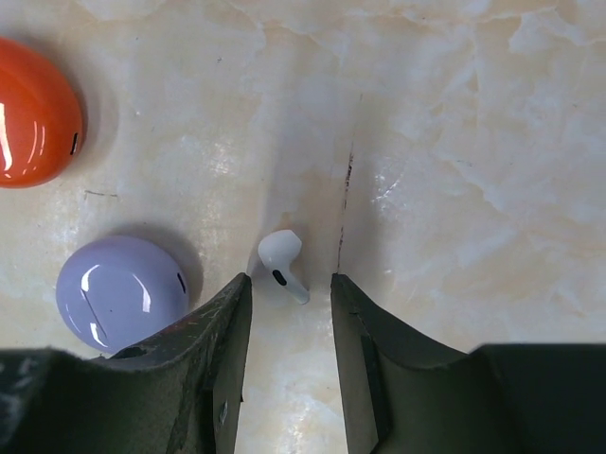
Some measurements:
Input: What's the depth of the white earbud at (282,260) in this frame?
Output: 0.147 meters.
Input: Estimate the distance from the camera to the round lavender disc at (121,290).
Output: 0.136 meters.
Input: What's the depth to the round red disc at (32,111)?
Output: 0.115 meters.
Input: Looking at this photo, what's the depth of the surface at (278,54)?
Output: 0.126 meters.
Input: Report the depth value at the surface at (380,288).
Output: 0.153 meters.
Input: What is the distance between the camera and the surface at (577,85)?
Output: 0.126 meters.
Input: What's the distance from my viewpoint to the surface at (107,193)?
Output: 0.144 meters.
Input: What is the direct line distance between the round red disc at (32,111) and the white earbud at (282,260)?
Output: 0.097 meters.
